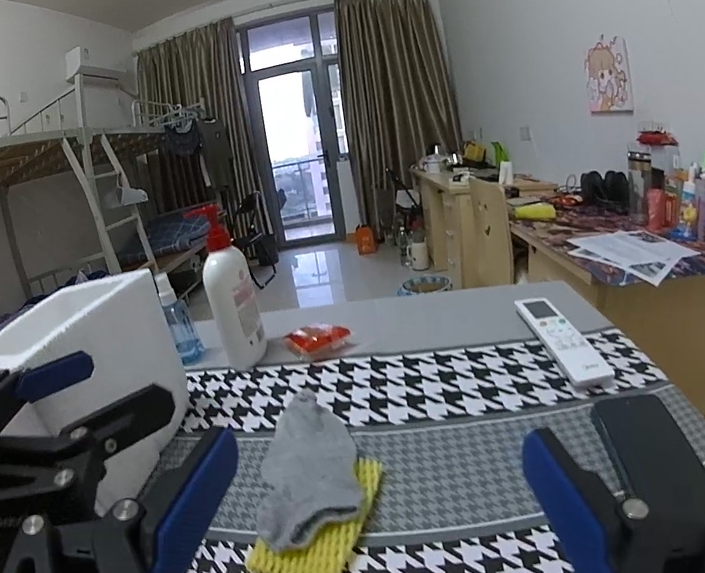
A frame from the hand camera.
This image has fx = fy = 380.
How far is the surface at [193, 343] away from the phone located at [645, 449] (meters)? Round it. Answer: 0.5 meters.
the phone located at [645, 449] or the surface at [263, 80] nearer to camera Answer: The phone located at [645, 449].
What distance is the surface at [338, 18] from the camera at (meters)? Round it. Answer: 3.1 meters.
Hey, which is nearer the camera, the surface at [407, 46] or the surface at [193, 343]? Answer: The surface at [193, 343].
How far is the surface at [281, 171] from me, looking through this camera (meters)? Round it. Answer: 3.9 meters.
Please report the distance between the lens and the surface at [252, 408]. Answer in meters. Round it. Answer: 0.4 meters.
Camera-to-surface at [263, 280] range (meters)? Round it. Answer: 3.2 meters.
